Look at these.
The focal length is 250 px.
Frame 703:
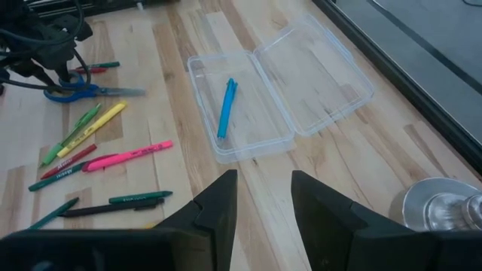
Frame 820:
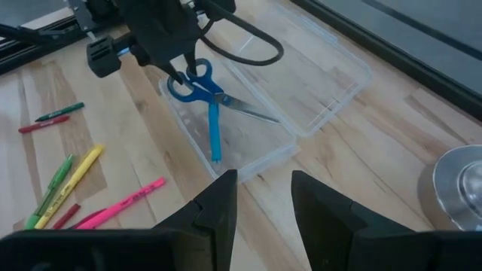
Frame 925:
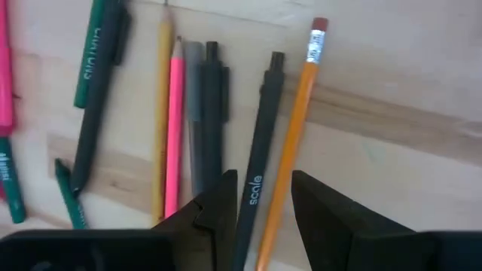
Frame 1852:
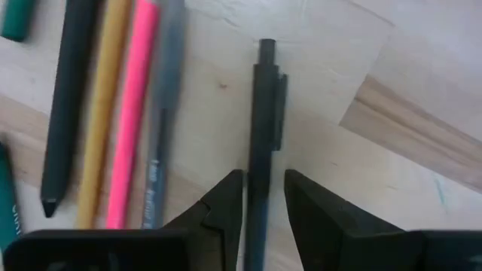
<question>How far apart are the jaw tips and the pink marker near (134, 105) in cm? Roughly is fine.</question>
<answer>6 centimetres in a straight line.</answer>
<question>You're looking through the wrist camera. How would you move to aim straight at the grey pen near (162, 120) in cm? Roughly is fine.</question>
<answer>4 centimetres to the left and 3 centimetres up in the gripper's frame.</answer>
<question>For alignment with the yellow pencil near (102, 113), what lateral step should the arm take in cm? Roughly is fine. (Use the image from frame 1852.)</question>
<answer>That's 7 centimetres to the left.</answer>
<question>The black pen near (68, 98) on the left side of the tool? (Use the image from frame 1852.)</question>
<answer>Yes.</answer>
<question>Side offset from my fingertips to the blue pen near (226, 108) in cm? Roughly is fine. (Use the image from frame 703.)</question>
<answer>It comes to 4 centimetres to the left.</answer>
